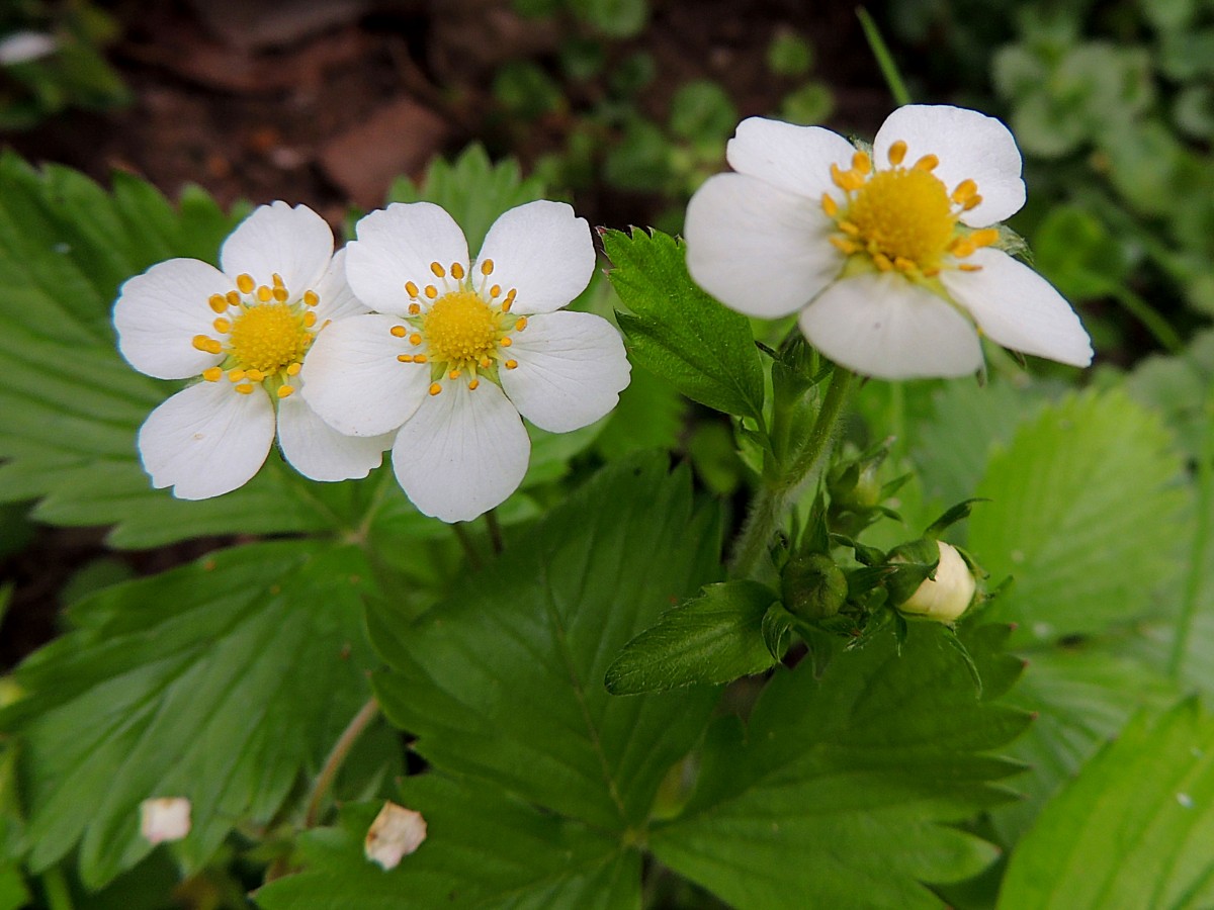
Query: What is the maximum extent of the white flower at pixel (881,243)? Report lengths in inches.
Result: 0.6 inches
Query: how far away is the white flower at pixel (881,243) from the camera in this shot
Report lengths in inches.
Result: 1.9 inches
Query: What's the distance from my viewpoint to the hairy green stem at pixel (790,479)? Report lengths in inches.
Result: 2.2 inches
